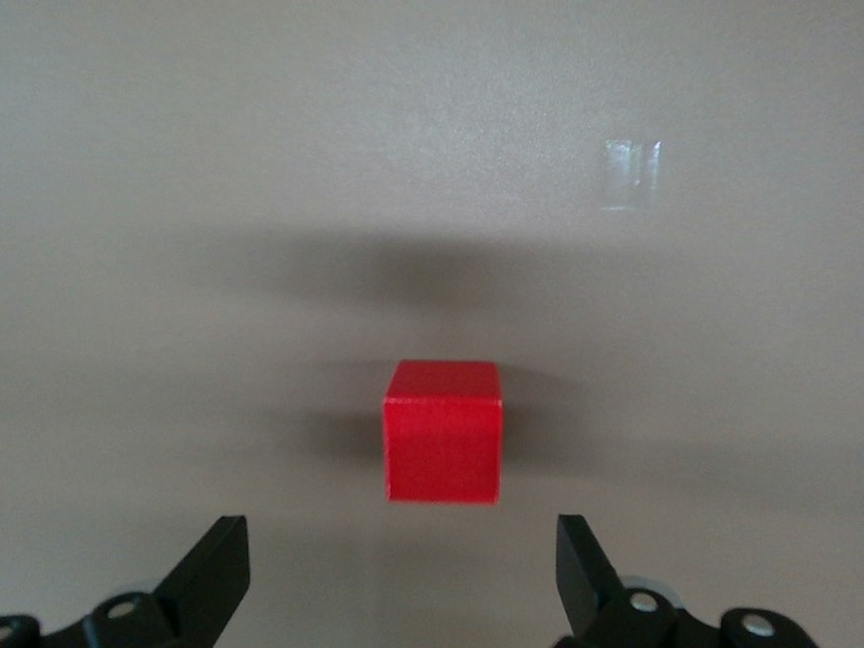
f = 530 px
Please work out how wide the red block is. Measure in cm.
4.9 centimeters
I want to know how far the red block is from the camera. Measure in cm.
21.5 centimeters
